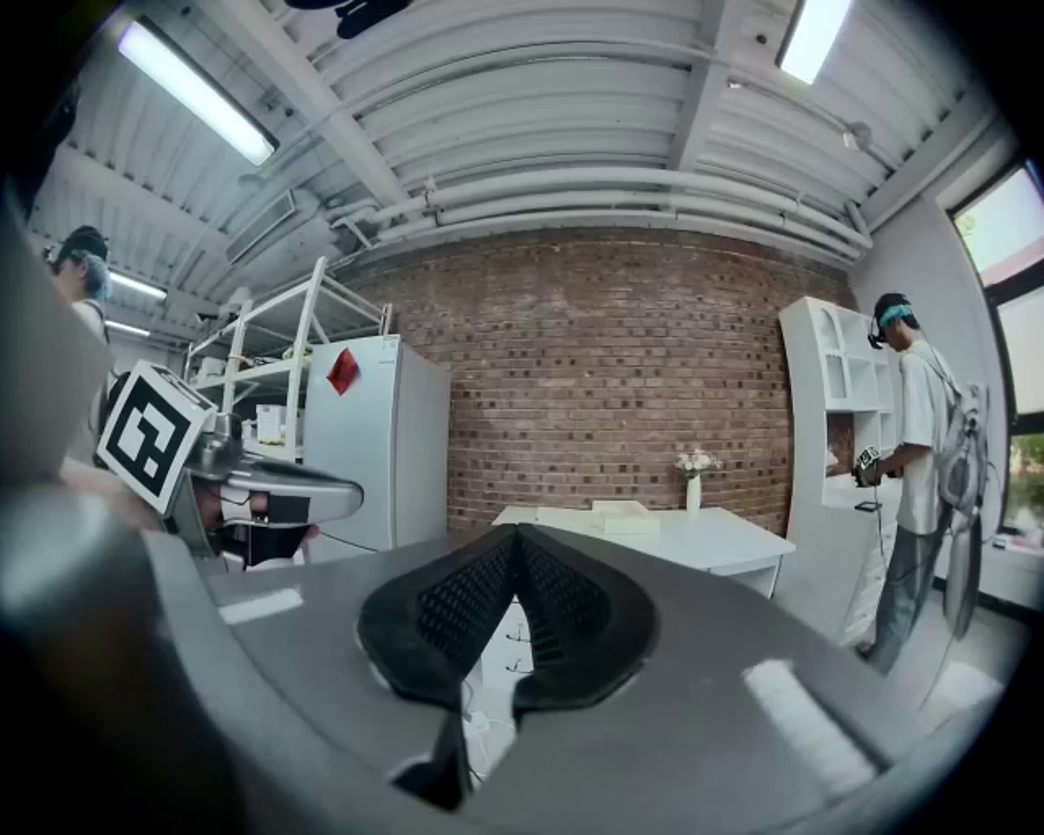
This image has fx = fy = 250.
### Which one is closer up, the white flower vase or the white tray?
The nearer one is the white tray.

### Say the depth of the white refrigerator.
The depth is 83.9 centimeters.

